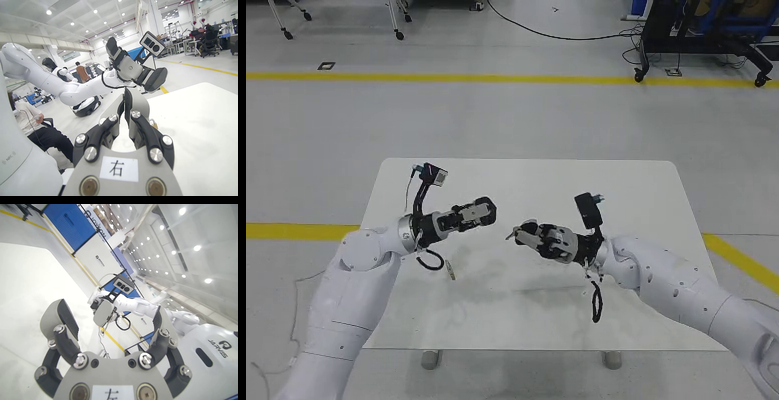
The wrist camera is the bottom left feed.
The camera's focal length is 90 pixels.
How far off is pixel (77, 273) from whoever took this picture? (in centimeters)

approx. 238.1 centimeters

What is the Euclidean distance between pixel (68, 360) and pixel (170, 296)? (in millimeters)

approx. 8443 millimeters

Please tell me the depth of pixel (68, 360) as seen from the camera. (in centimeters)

approx. 6.1 centimeters

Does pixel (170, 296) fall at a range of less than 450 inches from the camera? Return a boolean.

true

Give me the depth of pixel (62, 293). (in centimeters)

approx. 49.4 centimeters

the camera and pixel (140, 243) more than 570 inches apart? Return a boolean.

false

